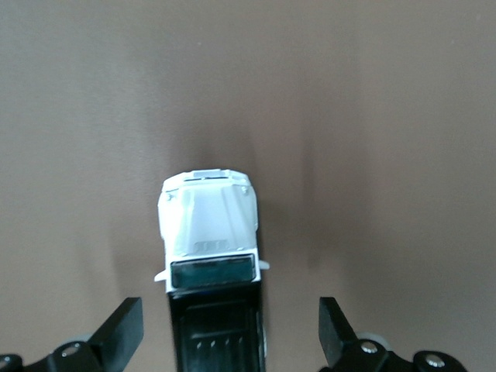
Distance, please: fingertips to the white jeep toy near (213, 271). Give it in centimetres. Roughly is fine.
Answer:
3 centimetres.
